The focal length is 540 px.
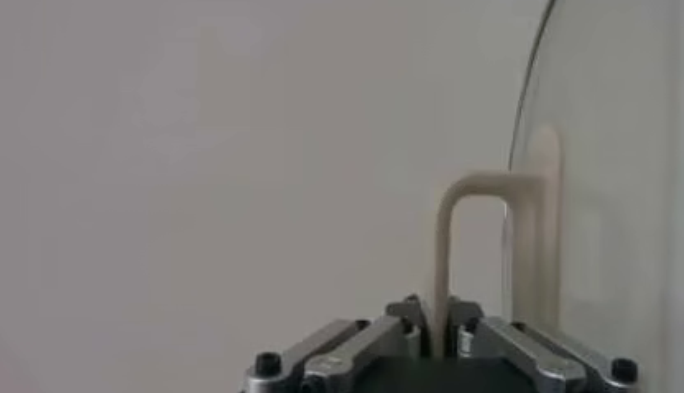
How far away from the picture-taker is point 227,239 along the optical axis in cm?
62.9

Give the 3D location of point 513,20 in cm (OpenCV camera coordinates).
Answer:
(18.3, -18.7, 55.0)

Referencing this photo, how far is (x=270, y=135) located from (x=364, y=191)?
121mm

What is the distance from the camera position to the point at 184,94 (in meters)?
0.62

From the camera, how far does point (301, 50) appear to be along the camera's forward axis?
595 millimetres

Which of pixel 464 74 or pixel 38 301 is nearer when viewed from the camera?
pixel 464 74

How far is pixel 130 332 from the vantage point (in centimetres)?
66.1

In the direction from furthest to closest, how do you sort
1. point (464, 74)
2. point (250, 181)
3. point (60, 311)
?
1. point (60, 311)
2. point (250, 181)
3. point (464, 74)

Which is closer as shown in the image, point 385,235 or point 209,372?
point 385,235

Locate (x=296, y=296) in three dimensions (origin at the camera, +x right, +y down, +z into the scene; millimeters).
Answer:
(-48, 111, 620)

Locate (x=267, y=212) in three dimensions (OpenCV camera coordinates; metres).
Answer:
(-0.081, 0.018, 0.618)

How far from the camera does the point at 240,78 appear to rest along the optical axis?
61.0 cm

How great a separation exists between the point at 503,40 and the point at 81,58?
46.9 cm

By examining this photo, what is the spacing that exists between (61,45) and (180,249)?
263 millimetres

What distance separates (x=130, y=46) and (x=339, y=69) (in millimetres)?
236

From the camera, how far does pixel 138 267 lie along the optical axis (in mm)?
651

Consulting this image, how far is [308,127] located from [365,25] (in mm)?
127

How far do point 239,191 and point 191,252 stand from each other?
0.09m

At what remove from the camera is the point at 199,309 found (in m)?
0.64

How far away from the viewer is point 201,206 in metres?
0.63

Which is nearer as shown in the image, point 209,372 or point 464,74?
point 464,74

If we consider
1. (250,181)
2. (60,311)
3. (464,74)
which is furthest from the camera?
(60,311)

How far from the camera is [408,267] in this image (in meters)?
0.59
